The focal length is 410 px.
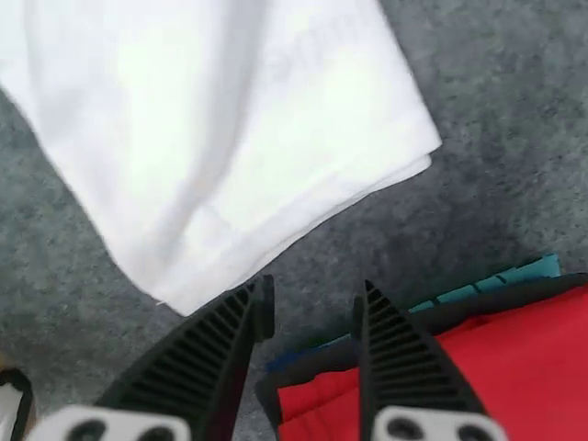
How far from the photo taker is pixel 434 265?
23.2cm

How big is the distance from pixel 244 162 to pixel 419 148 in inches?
3.42

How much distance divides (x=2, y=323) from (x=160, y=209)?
100mm

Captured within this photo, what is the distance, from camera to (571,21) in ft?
0.642

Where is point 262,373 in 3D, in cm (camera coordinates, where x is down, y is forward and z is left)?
(8.9, 24.1, 2.4)

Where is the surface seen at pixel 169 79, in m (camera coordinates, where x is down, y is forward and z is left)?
(-0.061, 0.179, 0.057)

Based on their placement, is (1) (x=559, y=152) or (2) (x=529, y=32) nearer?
(2) (x=529, y=32)

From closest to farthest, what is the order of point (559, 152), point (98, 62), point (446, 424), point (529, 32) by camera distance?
1. point (446, 424)
2. point (98, 62)
3. point (529, 32)
4. point (559, 152)

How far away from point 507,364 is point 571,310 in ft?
0.126

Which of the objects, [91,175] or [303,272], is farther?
[303,272]

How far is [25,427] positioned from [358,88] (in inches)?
9.71

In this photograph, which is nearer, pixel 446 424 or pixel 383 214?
pixel 446 424

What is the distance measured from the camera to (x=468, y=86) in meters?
0.200

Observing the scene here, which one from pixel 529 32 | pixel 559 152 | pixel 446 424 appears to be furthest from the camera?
pixel 559 152

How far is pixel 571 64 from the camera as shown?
0.667 ft

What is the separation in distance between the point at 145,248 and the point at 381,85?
0.138 meters

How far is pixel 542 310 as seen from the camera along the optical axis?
190 millimetres

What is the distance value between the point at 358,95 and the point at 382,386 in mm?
143

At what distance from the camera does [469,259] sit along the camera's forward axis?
234 mm

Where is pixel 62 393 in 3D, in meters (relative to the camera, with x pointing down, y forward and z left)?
(0.094, 0.224, 0.130)

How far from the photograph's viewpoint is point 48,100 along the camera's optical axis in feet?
0.575

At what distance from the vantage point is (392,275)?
9.07 inches

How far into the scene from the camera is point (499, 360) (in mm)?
183
